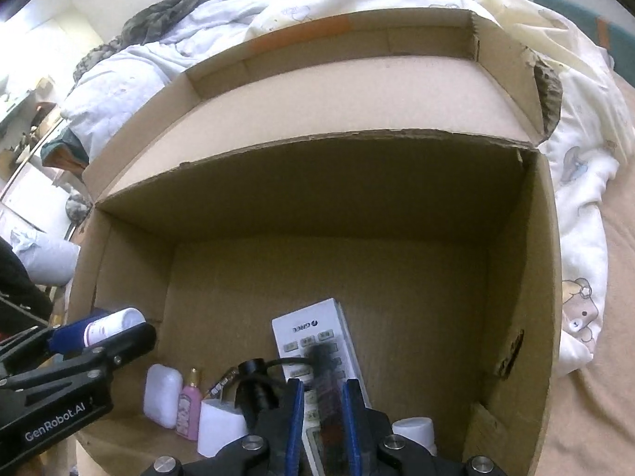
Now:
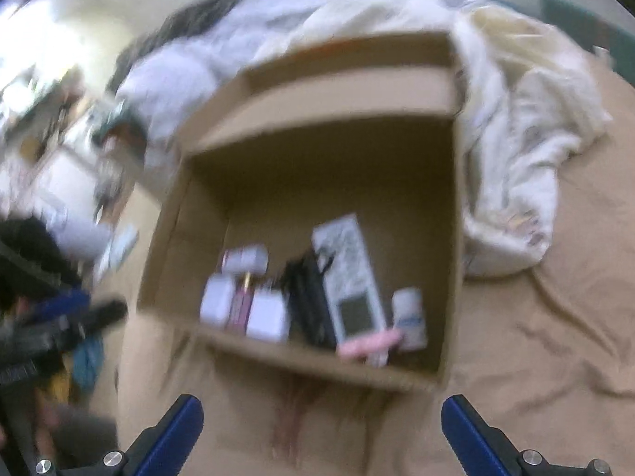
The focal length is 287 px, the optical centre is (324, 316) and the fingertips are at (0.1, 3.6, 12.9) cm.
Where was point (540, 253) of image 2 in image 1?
[592, 346]
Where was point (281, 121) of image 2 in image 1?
[231, 144]
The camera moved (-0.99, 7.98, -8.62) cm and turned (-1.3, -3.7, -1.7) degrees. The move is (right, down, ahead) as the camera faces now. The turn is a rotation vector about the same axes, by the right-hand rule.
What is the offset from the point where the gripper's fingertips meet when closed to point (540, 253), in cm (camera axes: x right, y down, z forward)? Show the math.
In image 1: (592, 346)
Lens distortion: too large to triangulate
Depth ≈ 20.3 cm
Right of the camera ≈ 19.7 cm
Down from the camera ≈ -5.7 cm
From the fingertips = (right, down, depth) - fingertips = (19.7, -5.7, 20.3) - (0.1, 3.6, 12.9) = (19.6, -9.3, 7.4) cm
Would closing now pinch that exact spot? no
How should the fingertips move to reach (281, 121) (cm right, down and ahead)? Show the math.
In image 1: (231, 144)
Lens distortion: too large to triangulate
Depth ≈ 20.6 cm
Right of the camera ≈ -3.8 cm
Down from the camera ≈ -17.0 cm
From the fingertips = (right, down, depth) - fingertips = (-3.8, -17.0, 20.6) - (0.1, 3.6, 12.9) = (-3.9, -20.6, 7.7) cm
Would closing now pinch that exact spot? no
